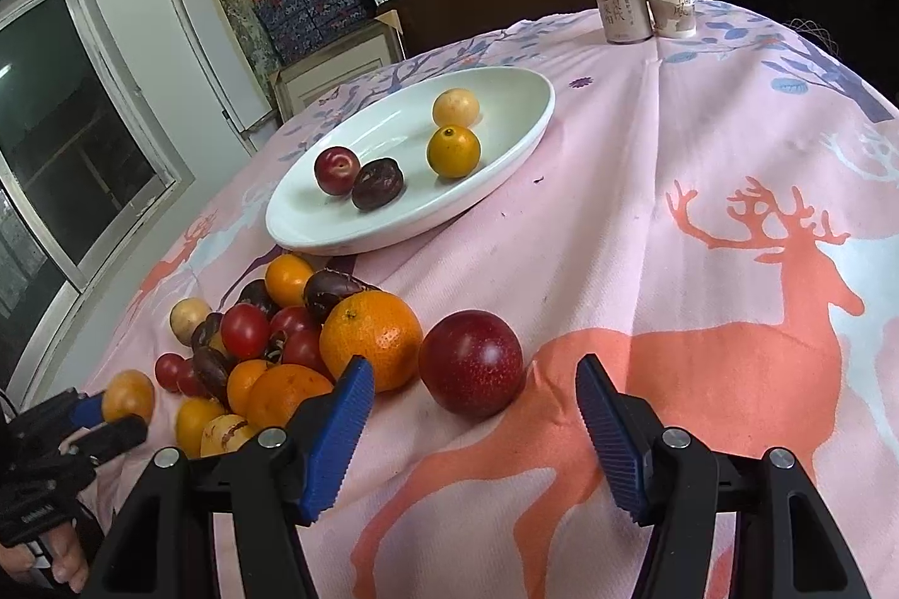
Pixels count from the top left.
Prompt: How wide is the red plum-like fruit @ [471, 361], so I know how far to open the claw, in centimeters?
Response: Best guess: 3.7 cm.

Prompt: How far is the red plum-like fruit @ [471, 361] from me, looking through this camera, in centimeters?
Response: About 12.9 cm from the camera.

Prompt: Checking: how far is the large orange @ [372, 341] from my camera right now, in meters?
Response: Somewhere near 0.151 m.

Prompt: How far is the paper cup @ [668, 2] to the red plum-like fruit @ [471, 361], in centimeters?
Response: ~46.4 cm

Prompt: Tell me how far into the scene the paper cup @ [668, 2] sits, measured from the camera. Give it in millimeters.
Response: Looks like 342 mm.

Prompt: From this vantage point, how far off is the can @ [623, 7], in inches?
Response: Maybe 14.6 in.

